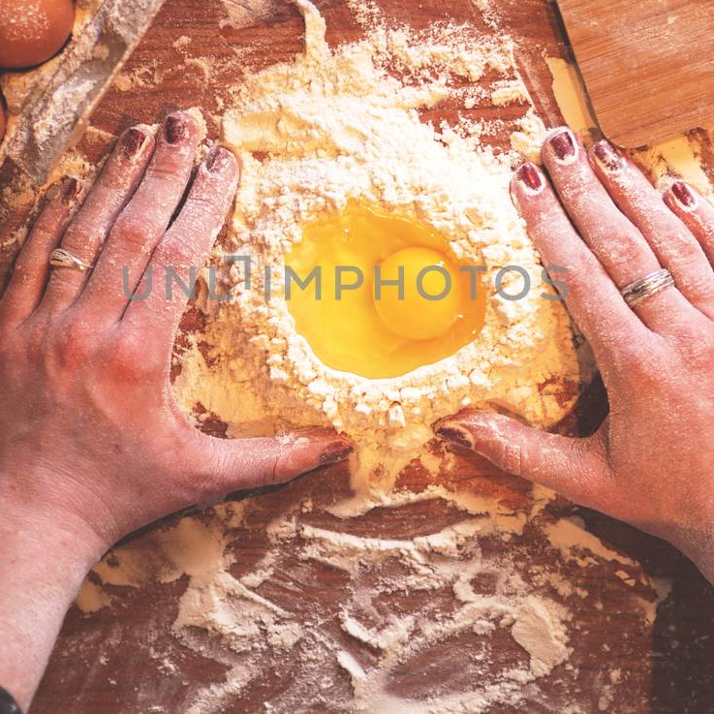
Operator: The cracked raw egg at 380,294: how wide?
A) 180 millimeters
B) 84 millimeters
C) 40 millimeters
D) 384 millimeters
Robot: B
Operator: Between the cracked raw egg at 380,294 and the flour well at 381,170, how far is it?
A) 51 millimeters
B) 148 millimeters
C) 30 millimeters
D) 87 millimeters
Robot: A
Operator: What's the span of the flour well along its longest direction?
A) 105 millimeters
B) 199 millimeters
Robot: B
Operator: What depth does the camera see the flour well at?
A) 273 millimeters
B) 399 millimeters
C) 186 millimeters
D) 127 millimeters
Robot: B
